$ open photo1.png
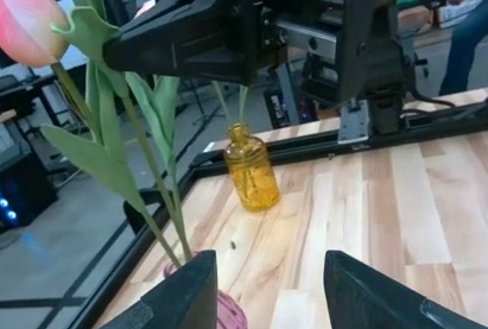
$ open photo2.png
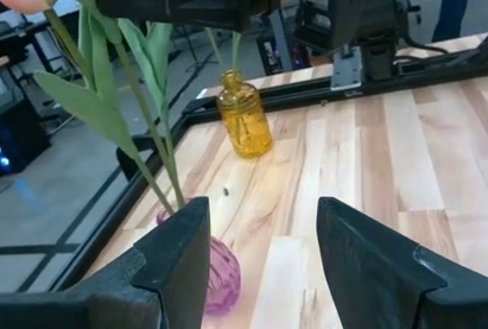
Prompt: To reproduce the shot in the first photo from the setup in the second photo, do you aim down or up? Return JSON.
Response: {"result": "up"}

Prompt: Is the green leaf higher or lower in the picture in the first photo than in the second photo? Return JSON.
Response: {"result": "lower"}

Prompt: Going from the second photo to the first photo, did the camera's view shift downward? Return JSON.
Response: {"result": "no"}

